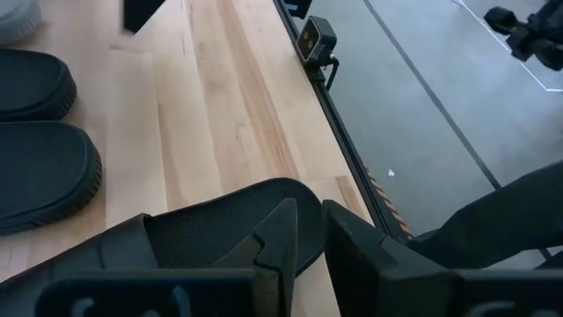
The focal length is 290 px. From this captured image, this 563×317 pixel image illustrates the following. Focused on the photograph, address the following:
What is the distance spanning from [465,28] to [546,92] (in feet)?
3.040

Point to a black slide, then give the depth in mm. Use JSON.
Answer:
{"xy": [202, 233], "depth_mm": 201}

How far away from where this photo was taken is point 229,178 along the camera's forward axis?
26.1 cm

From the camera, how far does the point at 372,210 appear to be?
0.290m

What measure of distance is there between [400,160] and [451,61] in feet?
4.484

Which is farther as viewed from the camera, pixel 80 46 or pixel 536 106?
pixel 536 106

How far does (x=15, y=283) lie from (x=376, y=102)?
5.814 ft

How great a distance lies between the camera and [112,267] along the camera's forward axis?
15.7 cm

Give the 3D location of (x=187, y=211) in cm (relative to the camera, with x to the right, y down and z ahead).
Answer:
(-7.0, 3.7, 20.8)

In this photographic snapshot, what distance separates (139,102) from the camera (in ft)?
0.898

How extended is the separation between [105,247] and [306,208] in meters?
0.145

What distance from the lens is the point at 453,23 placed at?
276.4 cm

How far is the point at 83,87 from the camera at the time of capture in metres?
0.263

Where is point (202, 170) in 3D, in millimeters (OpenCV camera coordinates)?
(-73, 8, 257)

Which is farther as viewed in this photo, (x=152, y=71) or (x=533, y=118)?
(x=533, y=118)

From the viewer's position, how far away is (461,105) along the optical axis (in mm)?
1999

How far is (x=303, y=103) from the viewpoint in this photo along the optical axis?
0.349 metres

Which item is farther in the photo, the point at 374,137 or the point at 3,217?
the point at 374,137
